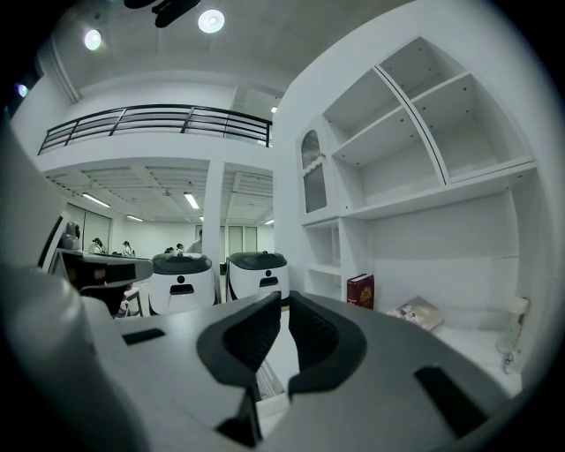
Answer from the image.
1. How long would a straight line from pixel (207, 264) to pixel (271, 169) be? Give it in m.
approx 1.78 m
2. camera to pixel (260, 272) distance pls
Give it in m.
Looks like 1.07 m.
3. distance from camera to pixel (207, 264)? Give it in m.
Maybe 1.00 m.
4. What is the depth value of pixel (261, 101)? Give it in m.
Estimated at 2.97 m.
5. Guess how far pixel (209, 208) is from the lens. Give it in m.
1.69 m from the camera.
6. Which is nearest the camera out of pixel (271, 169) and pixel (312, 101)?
Pixel (312, 101) is closer.
